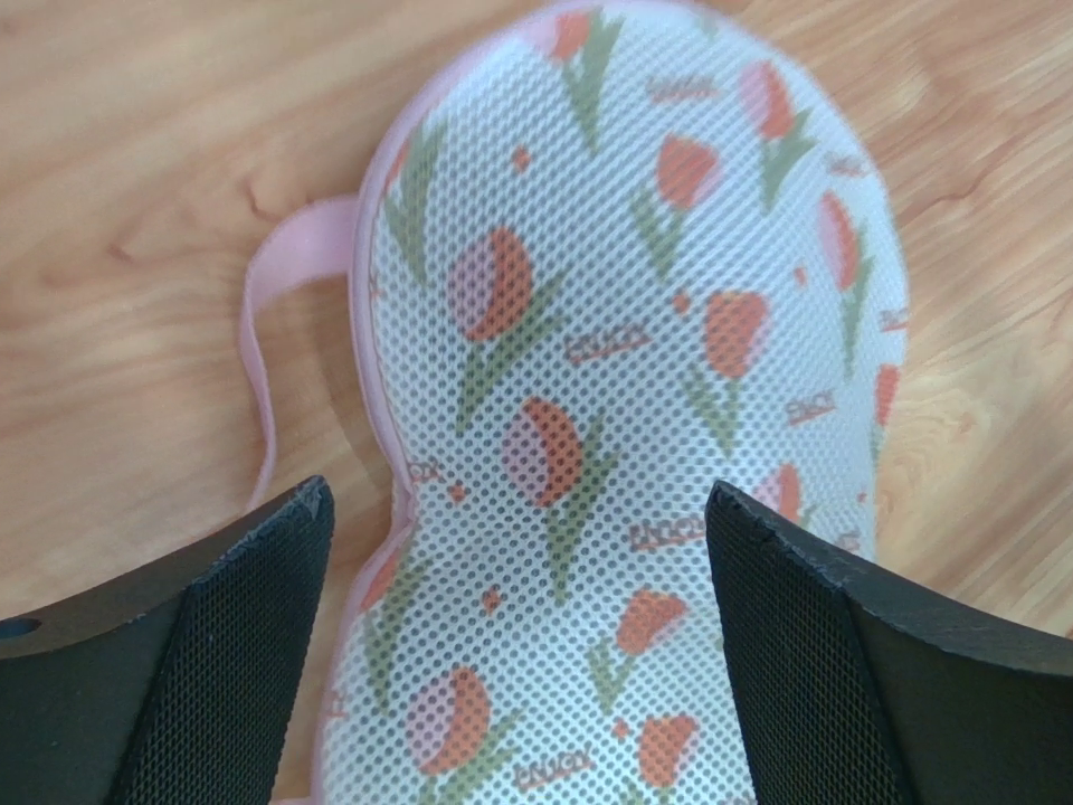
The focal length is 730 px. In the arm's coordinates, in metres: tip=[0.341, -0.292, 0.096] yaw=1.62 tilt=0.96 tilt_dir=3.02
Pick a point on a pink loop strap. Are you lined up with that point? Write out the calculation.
Pink loop strap: at (304, 253)
Going straight down, the gripper lands at: (476, 491)
Gap right in the image ~ -0.049 m
Gap up in the image ~ 0.070 m
Image right, in the arm's axes = (cos(yaw), sin(yaw)) = (cos(1.62), sin(1.62)) = (-0.049, 0.999)
Image up, in the arm's axes = (-sin(yaw), cos(yaw)) = (-0.999, -0.049)
Move = gap right * image right + gap up * image up = -0.049 * (-0.049, 0.999) + 0.070 * (-0.999, -0.049) = (-0.068, -0.052) m
Target = tip + move = (0.341, -0.292) + (-0.068, -0.052) = (0.273, -0.344) m
Distance to move = sqrt((-0.068)**2 + (-0.052)**2) = 0.086 m
Lined up (within 0.02 m)? 0.086 >= 0.02, so no
